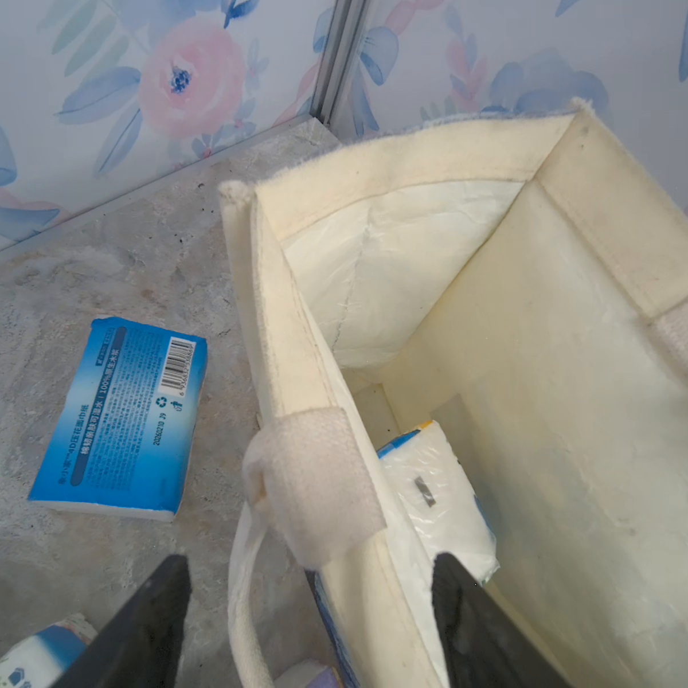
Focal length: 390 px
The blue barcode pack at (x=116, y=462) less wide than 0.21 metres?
Yes
